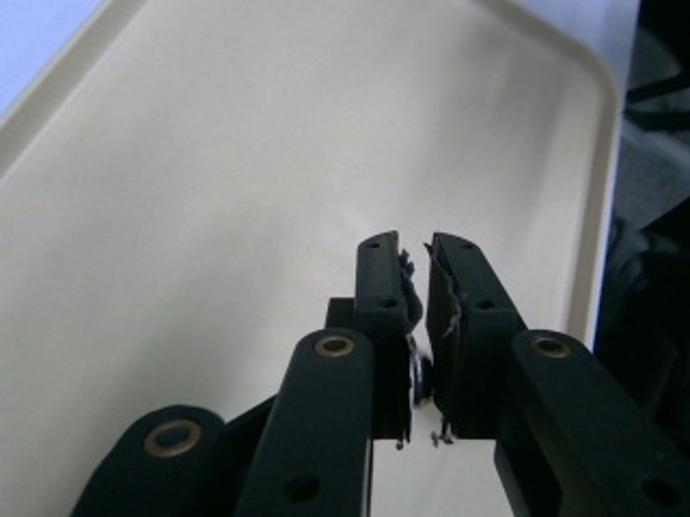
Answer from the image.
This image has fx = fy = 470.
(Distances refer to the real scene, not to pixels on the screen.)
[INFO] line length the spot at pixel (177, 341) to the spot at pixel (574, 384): 15.6cm
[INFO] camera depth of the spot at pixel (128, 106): 20.8cm
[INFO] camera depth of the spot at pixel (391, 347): 7.9cm
